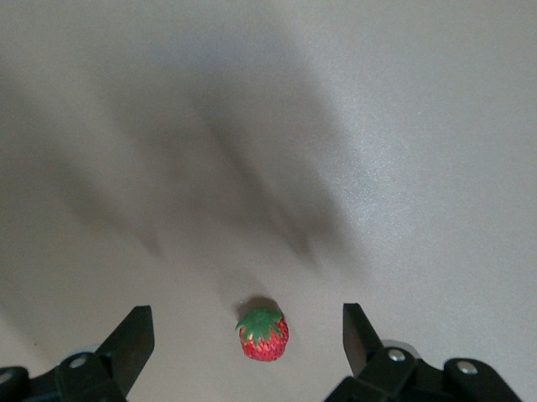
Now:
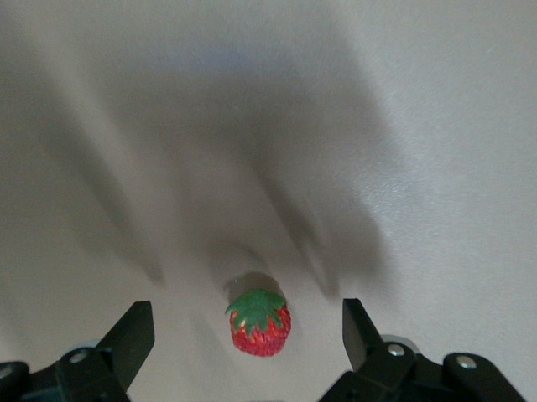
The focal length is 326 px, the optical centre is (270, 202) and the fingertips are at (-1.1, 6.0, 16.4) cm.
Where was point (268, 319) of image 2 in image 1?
[270, 331]
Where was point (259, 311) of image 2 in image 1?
[263, 326]
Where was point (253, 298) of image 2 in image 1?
[257, 315]
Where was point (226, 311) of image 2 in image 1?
[236, 328]
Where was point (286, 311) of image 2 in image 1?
[284, 323]
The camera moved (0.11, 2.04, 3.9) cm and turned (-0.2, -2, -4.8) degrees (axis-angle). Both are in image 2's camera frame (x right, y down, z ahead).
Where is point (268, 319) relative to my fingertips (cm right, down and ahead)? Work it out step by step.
In image 1: (270, 331)
Lens distortion: small
With the camera's turn undone = (270, 331) rotated by (0.2, 2, 4.8) degrees = (271, 330)
Parallax in y = 330 - 319 = 11 px
Pixels from centre = 330 - 202 = 128 px
Depth = (focal length * move down - pixels from centre * move ahead) / parallax = (326 * 2.04 - 128 * 3.9) / 11 = (665.04 - 499.2) / 11 = 165.84 / 11 = 15.1 cm
Right of the camera = (x - centre x) * depth / focal length = (268 - 270) * 15.1 / 326 = -0.1 cm
Down from the camera = (y - centre y) * depth / focal length = (319 - 202) * 15.1 / 326 = 5.4 cm
Offset = (right, down, depth) - fingertips = (-0.1, 5.4, 15.1) - (-1.1, 6.0, 16.4) = (1.0, -0.6, -1.3) cm
If I closed now, would that point be between the fingertips? yes
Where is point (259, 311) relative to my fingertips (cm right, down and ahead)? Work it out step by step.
In image 1: (263, 326)
Lens distortion: small
With the camera's turn undone = (263, 326) rotated by (0.2, 2, 4.8) degrees = (264, 324)
Parallax in y = 324 - 311 = 13 px
Pixels from centre = 324 - 202 = 122 px
Depth = (focal length * move down - pixels from centre * move ahead) / parallax = (326 * 2.04 - 122 * 3.9) / 13 = (665.04 - 475.8) / 13 = 189.24 / 13 = 14.6 cm
Right of the camera = (x - centre x) * depth / focal length = (259 - 270) * 14.6 / 326 = -0.5 cm
Down from the camera = (y - centre y) * depth / focal length = (311 - 202) * 14.6 / 326 = 4.9 cm
Offset = (right, down, depth) - fingertips = (-0.5, 4.9, 14.6) - (-1.1, 6.0, 16.4) = (0.6, -1.1, -1.8) cm
If I closed now, would that point be between the fingertips? maybe
